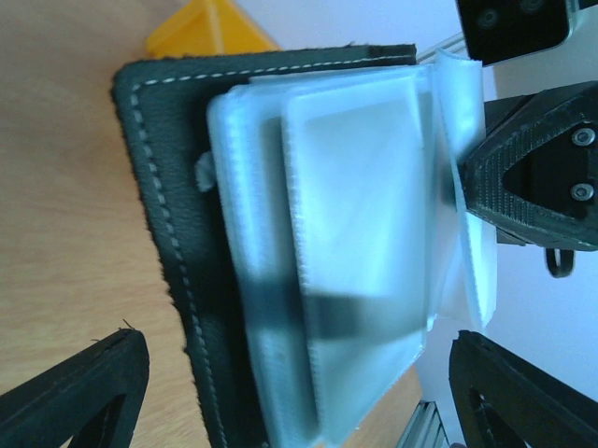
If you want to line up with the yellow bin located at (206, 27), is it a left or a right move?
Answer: left
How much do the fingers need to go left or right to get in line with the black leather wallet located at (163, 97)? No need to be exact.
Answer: left by 2 cm
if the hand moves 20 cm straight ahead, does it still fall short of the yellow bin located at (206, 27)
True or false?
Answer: true
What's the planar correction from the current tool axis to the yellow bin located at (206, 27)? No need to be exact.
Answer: left by 8 cm; up by 9 cm
